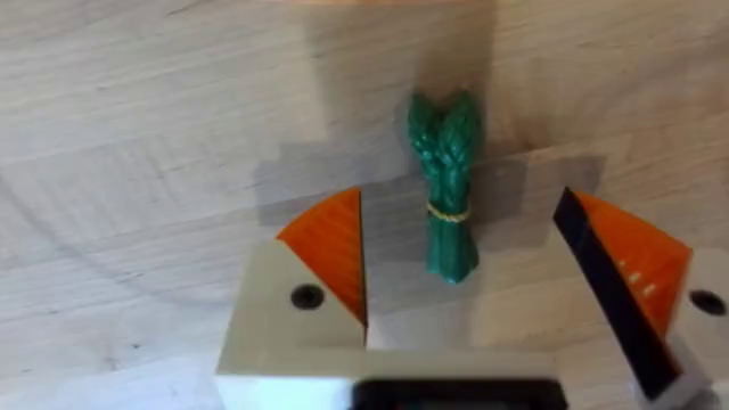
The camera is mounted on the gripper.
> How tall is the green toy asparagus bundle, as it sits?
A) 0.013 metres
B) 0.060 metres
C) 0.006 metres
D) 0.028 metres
D) 0.028 metres
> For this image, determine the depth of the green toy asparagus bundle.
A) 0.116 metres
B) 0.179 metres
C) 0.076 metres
B) 0.179 metres
